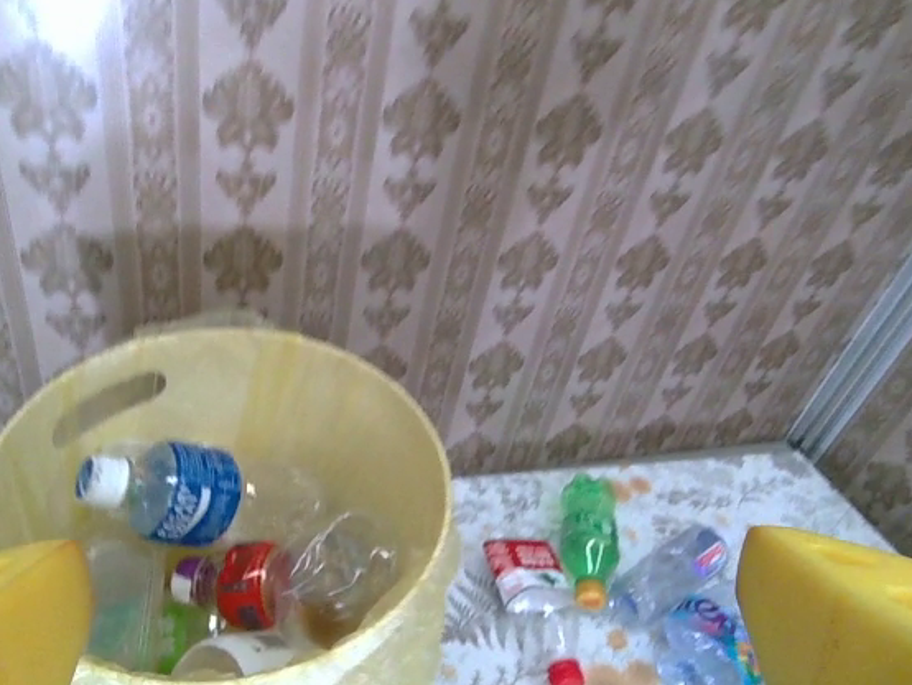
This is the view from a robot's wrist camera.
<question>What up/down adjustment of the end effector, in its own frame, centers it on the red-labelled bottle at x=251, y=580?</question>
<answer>down 0.243 m</answer>
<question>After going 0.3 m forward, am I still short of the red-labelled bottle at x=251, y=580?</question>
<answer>no</answer>
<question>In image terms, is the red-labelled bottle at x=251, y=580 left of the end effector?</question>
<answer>yes</answer>
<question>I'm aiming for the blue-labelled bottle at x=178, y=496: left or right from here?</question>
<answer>left</answer>
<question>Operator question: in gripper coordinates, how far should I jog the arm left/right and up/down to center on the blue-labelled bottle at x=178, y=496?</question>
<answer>left 0.141 m, down 0.199 m</answer>
